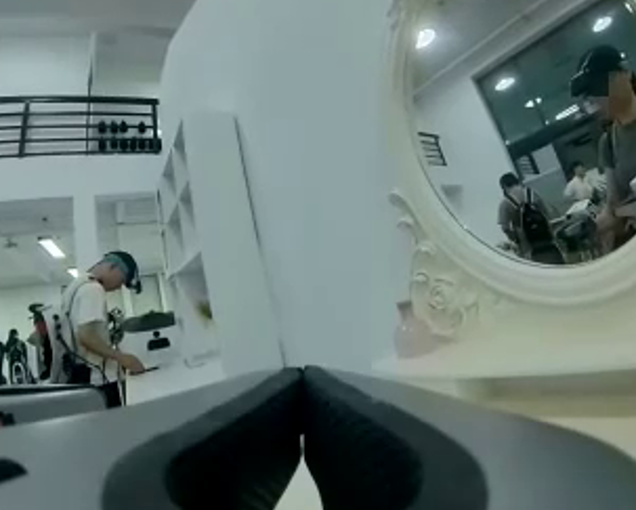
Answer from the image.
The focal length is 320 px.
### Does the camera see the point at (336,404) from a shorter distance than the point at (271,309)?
yes

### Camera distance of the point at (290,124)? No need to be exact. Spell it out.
ninety-nine centimetres

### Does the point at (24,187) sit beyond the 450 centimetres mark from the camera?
no

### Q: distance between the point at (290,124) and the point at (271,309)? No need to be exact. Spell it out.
seventy-two centimetres

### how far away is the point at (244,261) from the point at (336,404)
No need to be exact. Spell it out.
one hundred nineteen centimetres

